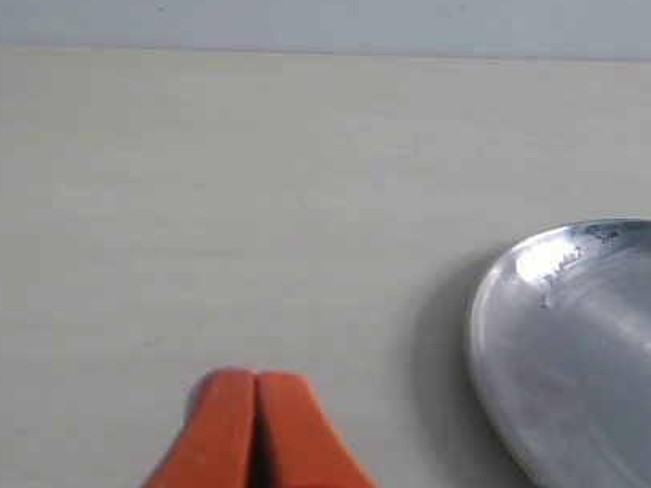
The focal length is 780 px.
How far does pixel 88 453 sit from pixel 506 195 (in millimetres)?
311

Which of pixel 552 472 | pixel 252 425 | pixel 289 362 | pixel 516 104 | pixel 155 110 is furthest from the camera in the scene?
pixel 516 104

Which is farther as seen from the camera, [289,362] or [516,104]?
[516,104]

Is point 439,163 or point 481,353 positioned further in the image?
point 439,163

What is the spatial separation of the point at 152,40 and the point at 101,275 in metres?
0.30

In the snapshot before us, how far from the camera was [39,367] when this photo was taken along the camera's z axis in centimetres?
35.0

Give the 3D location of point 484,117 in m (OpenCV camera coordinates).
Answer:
(0.118, -0.095, 0.599)

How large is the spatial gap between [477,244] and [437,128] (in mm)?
141

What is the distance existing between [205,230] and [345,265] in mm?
83

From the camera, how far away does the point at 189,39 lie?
2.119ft

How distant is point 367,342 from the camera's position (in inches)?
15.28

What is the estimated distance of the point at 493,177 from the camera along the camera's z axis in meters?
0.53

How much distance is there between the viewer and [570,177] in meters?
0.54

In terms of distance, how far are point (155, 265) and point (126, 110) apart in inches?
7.10

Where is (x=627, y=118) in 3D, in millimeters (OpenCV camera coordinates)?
(227, -95, 621)

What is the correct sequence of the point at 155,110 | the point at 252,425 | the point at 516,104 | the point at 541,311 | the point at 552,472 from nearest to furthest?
1. the point at 252,425
2. the point at 552,472
3. the point at 541,311
4. the point at 155,110
5. the point at 516,104

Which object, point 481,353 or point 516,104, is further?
point 516,104

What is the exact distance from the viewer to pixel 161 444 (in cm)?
32.4

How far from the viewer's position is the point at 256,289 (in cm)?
41.0

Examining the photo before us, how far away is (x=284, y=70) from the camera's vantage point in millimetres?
634

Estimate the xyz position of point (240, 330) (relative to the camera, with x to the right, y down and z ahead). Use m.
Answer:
(-0.042, 0.043, 0.385)

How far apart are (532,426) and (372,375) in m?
0.07

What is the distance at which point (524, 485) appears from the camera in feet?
1.09
